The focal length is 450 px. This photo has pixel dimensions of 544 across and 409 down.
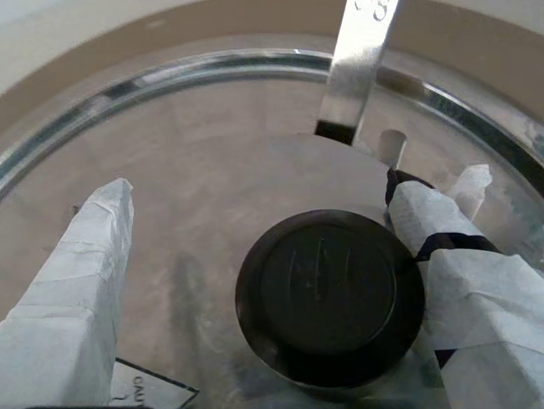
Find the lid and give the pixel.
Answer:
(208, 167)

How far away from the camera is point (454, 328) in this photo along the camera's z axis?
0.297ft

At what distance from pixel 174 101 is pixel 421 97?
0.320ft

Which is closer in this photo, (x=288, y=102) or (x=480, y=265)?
(x=480, y=265)

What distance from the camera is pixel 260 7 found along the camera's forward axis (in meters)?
0.20

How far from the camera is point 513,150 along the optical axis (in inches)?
6.12

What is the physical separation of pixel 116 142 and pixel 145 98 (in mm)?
24

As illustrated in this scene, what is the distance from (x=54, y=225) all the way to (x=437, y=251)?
137 mm

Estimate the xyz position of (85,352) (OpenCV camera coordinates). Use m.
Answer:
(-0.031, 0.025, 0.072)

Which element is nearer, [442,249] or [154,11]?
[442,249]

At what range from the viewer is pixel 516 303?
8.3 centimetres

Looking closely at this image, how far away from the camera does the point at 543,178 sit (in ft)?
0.49

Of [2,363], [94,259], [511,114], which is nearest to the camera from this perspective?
[2,363]

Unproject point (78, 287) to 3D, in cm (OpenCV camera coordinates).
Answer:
(-3.7, 1.6, 8.1)

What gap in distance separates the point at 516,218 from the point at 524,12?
0.316 ft

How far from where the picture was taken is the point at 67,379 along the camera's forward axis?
0.06m

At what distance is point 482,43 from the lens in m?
0.18

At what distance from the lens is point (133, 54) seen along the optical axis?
196 millimetres
